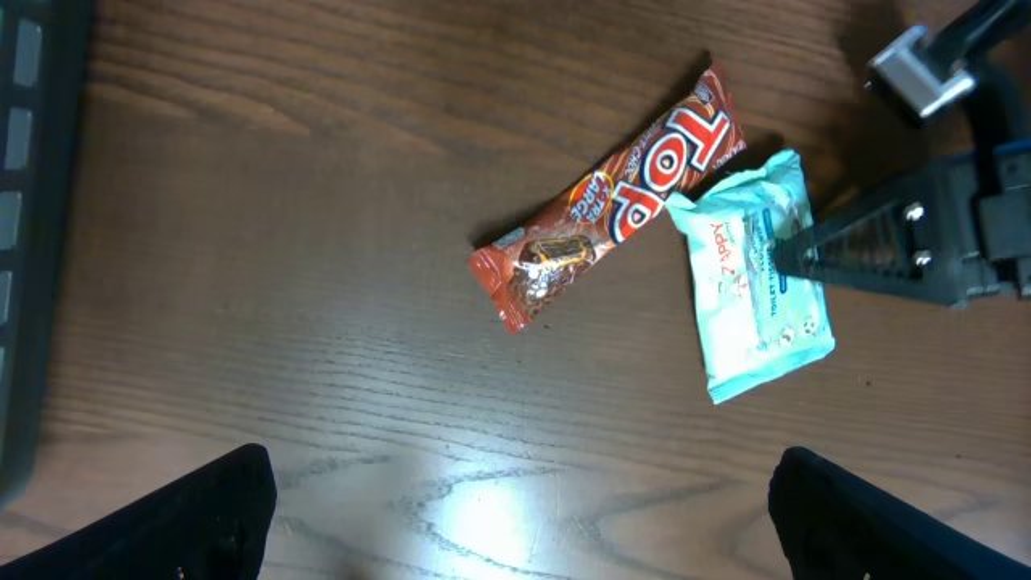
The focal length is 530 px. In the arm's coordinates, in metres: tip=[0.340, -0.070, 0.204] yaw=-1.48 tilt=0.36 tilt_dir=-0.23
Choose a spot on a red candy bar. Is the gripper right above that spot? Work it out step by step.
Red candy bar: at (535, 260)
Going straight down, the gripper lands at: (474, 307)
Offset right in the image ~ 0.031 m
Offset up in the image ~ 0.029 m
Image right, in the arm's axes = (cos(yaw), sin(yaw)) = (cos(-1.48), sin(-1.48)) = (0.091, -0.996)
Image up, in the arm's axes = (-sin(yaw), cos(yaw)) = (0.996, 0.091)
Move = offset right * image right + offset up * image up = 0.031 * (0.091, -0.996) + 0.029 * (0.996, 0.091) = (0.032, -0.028) m
Target = tip + move = (0.340, -0.070) + (0.032, -0.028) = (0.372, -0.098) m
Length of the move = sqrt(0.032**2 + (-0.028)**2) = 0.043 m
Lined up (within 0.02 m)? 0.043 >= 0.02, so no
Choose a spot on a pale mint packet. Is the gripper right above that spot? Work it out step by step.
Pale mint packet: at (761, 308)
Going straight down, the gripper lands at: (474, 307)
Offset right in the image ~ 0.157 m
Offset up in the image ~ 0.004 m
Image right, in the arm's axes = (cos(yaw), sin(yaw)) = (cos(-1.48), sin(-1.48)) = (0.091, -0.996)
Image up, in the arm's axes = (-sin(yaw), cos(yaw)) = (0.996, 0.091)
Move = offset right * image right + offset up * image up = 0.157 * (0.091, -0.996) + 0.004 * (0.996, 0.091) = (0.018, -0.156) m
Target = tip + move = (0.340, -0.070) + (0.018, -0.156) = (0.358, -0.226) m
Length of the move = sqrt(0.018**2 + (-0.156)**2) = 0.157 m
Lined up (within 0.02 m)? 0.157 >= 0.02, so no
